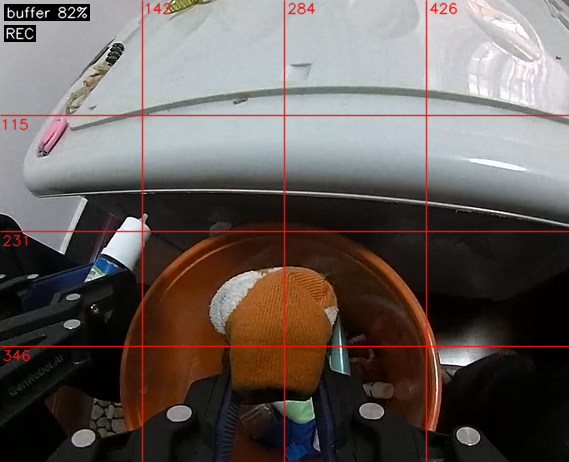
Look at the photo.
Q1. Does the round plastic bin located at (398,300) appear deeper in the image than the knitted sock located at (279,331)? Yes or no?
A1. Yes

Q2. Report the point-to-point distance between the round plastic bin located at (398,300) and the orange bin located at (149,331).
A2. Roughly 19.9 cm.

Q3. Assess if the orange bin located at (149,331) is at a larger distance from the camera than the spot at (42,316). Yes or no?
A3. Yes

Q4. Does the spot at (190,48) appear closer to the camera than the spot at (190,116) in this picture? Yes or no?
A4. No

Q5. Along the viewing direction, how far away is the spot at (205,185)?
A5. The depth is 18.9 cm.

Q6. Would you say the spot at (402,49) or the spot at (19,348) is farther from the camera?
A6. Farther: the spot at (402,49)

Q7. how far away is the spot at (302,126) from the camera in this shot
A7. 17.7 cm or so.

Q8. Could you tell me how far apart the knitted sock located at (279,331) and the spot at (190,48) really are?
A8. Estimated: 30.2 cm.

